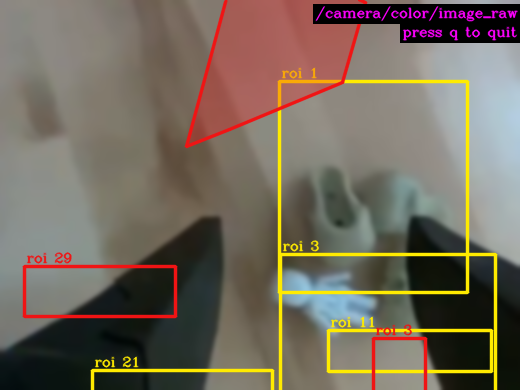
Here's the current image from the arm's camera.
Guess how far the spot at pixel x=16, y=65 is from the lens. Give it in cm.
16.7

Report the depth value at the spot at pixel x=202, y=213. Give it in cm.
17.3

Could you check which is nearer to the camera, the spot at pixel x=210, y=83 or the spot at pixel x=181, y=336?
spot at pixel x=181, y=336

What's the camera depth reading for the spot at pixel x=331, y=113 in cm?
18.8

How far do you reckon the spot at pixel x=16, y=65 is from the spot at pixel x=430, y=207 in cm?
14.7

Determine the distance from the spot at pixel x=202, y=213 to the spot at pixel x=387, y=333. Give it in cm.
7.3

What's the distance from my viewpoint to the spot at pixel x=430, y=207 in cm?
17.7

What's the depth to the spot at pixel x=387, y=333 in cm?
16.9

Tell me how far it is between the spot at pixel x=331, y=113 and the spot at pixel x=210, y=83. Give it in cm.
4.6

